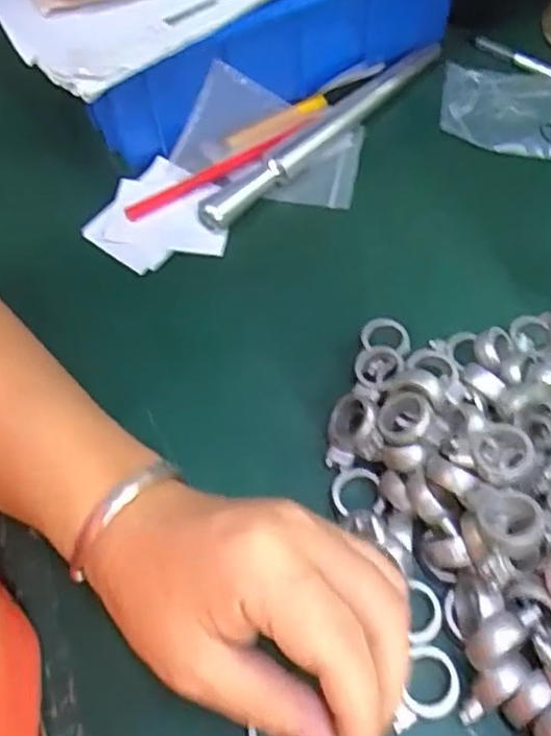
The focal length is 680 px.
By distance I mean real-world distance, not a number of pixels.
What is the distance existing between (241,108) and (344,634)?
1.181 feet

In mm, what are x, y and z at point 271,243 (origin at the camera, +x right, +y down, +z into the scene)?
(-2, -80, 431)

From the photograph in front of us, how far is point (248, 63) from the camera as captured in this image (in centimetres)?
42.8

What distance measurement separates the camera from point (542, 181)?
0.44 metres

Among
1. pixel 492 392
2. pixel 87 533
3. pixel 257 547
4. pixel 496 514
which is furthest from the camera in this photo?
pixel 492 392

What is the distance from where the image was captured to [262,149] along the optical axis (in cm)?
44.8

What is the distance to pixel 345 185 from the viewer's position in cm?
44.2

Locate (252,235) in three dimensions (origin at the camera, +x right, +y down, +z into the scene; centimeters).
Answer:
(-1.5, -8.5, 43.3)

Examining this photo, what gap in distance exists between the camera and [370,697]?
213mm

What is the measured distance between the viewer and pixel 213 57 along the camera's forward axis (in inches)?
16.13

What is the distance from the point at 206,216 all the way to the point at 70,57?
0.391 ft

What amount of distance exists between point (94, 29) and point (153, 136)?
72 millimetres

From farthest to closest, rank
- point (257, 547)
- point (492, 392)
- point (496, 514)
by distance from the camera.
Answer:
1. point (492, 392)
2. point (496, 514)
3. point (257, 547)

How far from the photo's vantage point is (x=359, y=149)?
0.46 metres

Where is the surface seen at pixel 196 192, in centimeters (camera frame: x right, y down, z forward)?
(-5.1, -11.5, 44.1)

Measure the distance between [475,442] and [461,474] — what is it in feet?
0.05

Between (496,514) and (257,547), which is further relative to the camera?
(496,514)

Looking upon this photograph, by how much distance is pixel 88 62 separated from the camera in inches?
15.22

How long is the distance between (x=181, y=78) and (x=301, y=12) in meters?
0.09

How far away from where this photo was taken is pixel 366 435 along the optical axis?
323 mm

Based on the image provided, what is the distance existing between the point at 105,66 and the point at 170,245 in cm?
11.0

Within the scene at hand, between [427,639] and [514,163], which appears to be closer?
[427,639]
